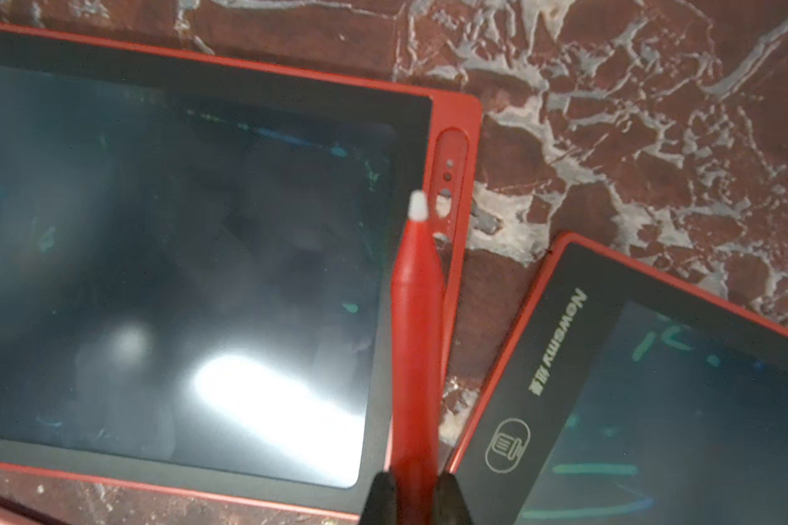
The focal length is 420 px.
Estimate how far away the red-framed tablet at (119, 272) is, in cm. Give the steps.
Actual size ≈ 14.3 cm
Edge pixels: (91, 477), (152, 47)
Size in pixels = √((152 - 91)² + (477 - 47)²) = 434 px
Distance from the camera = focal length · actual size / size in pixels = 420 · 14.3 / 434 = 13.8 cm
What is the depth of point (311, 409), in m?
0.149
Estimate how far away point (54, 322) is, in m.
0.145
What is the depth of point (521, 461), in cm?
15.1
